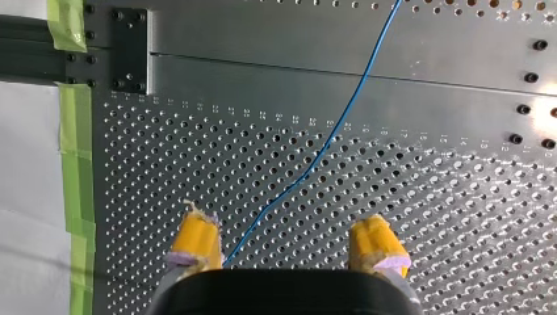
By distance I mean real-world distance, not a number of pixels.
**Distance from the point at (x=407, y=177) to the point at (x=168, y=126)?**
about 0.29 meters

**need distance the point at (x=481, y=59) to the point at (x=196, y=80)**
about 0.31 meters

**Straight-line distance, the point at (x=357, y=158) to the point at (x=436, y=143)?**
about 0.08 meters

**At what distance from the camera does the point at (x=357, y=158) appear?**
about 0.44 meters

